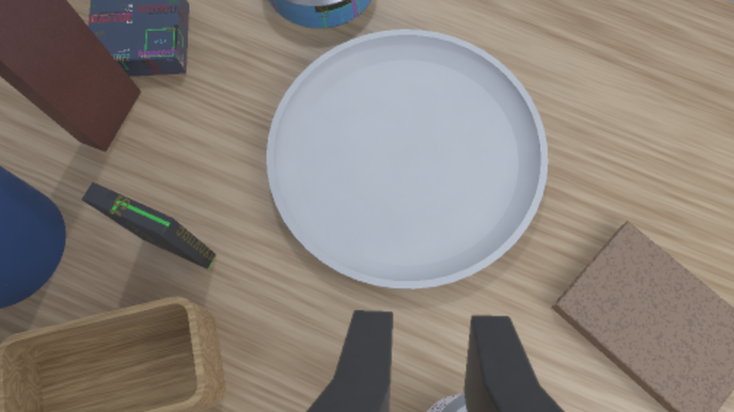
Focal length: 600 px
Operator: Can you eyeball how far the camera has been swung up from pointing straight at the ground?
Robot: approximately 19°
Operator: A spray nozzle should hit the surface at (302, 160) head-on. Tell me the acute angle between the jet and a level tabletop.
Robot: approximately 88°
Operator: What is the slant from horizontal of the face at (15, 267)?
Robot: approximately 89°
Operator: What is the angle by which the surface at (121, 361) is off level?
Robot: approximately 0°
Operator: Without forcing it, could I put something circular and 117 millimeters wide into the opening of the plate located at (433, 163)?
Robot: yes
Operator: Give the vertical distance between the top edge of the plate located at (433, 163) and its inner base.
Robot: approximately 13 millimeters
